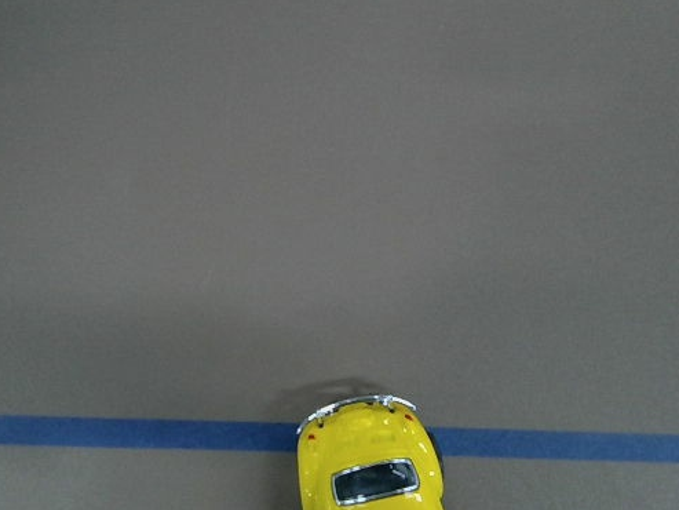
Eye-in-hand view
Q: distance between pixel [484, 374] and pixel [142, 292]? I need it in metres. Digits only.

0.128

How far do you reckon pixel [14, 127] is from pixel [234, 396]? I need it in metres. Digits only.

0.128

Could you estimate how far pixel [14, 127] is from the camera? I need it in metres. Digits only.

0.232

